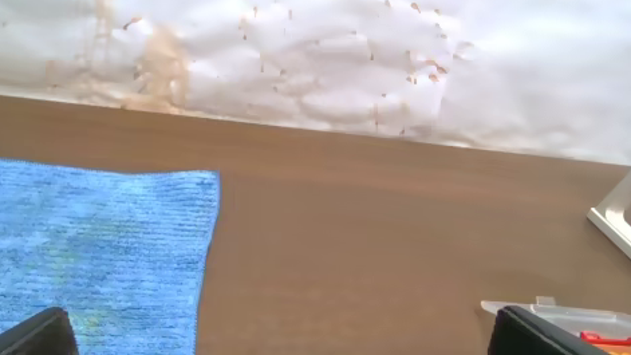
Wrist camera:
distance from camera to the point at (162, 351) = 275 millimeters
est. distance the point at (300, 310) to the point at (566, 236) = 328 millimeters
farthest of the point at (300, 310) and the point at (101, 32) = the point at (101, 32)
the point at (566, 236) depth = 497 millimeters
